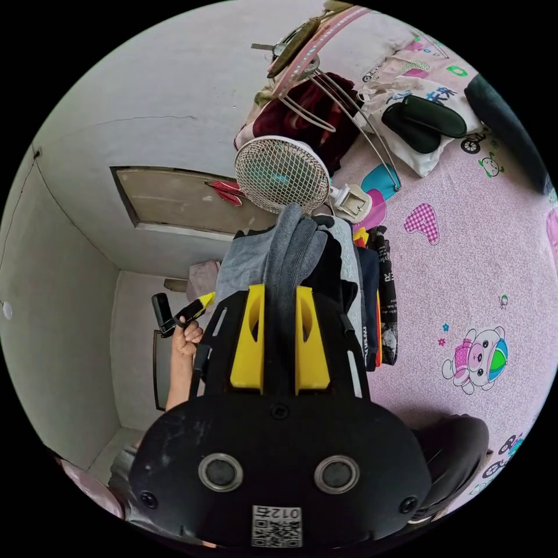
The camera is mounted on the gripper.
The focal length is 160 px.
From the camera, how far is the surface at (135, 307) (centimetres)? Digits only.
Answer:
260.4
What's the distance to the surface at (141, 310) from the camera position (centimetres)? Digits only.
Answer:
265.9
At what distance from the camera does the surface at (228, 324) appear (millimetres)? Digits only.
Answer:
84
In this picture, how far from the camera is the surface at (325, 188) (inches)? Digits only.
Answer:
12.2
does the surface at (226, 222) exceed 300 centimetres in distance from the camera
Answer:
No.
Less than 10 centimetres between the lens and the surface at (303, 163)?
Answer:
No.
